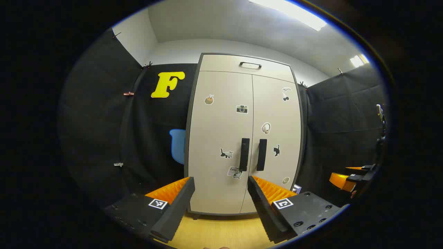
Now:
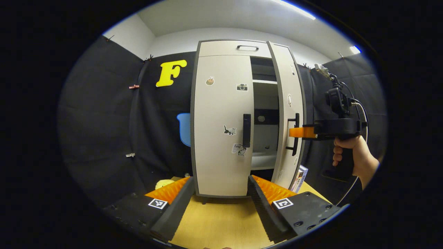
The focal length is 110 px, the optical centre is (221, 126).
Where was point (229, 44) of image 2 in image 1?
[232, 60]
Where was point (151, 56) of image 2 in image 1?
[150, 63]
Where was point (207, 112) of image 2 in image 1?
[203, 133]
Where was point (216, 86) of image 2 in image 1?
[215, 105]
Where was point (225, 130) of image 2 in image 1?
[222, 153]
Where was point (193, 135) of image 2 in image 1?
[188, 153]
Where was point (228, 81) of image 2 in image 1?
[228, 101]
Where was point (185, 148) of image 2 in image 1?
[176, 165]
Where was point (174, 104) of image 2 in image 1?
[168, 118]
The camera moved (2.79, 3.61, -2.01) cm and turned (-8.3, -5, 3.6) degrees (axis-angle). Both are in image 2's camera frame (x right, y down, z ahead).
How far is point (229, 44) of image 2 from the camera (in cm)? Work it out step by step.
Match in image 1: (232, 60)
Lens distortion: too large to triangulate
Estimated depth: about 43.8 cm
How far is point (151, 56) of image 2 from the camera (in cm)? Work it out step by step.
Match in image 1: (150, 63)
Lens distortion: too large to triangulate
Estimated depth: about 81.1 cm
